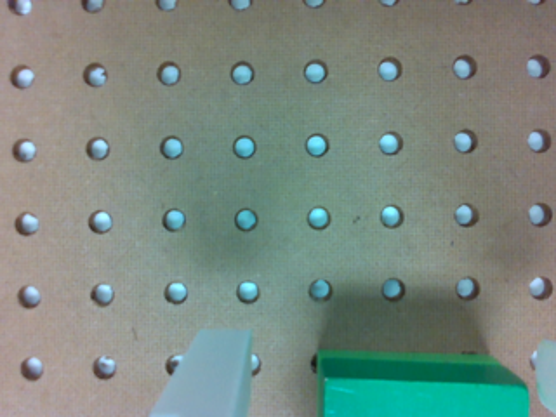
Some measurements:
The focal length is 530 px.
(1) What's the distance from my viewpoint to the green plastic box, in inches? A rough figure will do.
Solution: 6
